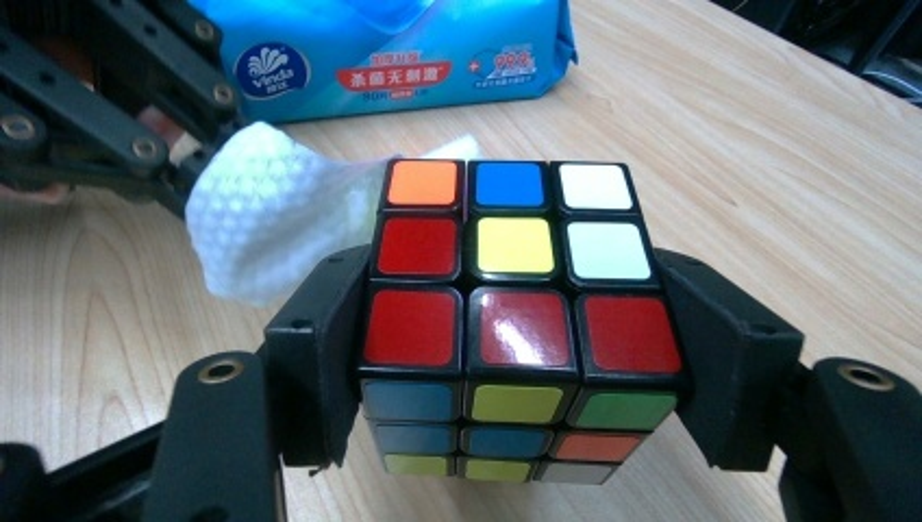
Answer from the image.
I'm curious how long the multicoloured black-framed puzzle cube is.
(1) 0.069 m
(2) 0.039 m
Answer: 1
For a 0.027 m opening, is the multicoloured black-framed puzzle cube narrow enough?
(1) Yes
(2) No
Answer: 2
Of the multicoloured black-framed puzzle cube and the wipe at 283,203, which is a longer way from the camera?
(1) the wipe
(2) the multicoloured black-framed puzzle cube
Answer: 1
